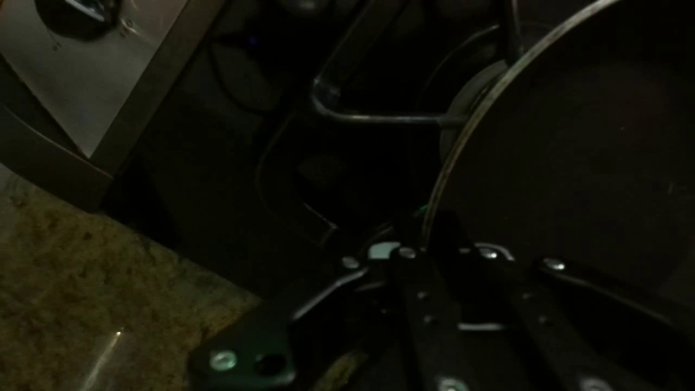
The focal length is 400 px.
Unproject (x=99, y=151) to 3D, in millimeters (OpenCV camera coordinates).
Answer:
(-130, -24, 206)

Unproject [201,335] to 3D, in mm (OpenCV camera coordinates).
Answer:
(-98, 91, 262)

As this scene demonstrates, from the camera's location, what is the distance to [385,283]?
12.0 centimetres

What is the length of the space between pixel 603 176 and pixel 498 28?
9.8cm

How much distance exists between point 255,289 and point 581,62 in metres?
0.209

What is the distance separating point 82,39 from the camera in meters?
0.200

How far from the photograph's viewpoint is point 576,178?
0.169m

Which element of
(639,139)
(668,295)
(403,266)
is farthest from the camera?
(668,295)

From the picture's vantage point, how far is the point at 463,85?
22.0 cm

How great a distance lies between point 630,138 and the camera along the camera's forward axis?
0.536 ft

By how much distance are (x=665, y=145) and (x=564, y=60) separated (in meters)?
0.065

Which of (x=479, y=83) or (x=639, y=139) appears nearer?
(x=639, y=139)

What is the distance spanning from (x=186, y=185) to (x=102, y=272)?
7.7 centimetres

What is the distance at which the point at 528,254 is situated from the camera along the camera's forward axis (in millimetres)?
180

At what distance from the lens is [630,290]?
107 mm

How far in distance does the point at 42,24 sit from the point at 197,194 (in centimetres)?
11.3

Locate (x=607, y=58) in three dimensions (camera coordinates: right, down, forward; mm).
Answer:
(94, -51, 146)

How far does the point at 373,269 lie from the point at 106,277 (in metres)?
0.193

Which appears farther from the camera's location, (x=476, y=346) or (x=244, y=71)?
(x=244, y=71)

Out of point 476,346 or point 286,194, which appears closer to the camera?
point 476,346

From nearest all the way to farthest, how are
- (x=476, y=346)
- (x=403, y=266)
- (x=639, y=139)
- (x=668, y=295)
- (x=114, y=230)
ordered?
1. (x=476, y=346)
2. (x=403, y=266)
3. (x=639, y=139)
4. (x=668, y=295)
5. (x=114, y=230)

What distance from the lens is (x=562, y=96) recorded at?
5.96 inches

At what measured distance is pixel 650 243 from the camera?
184mm
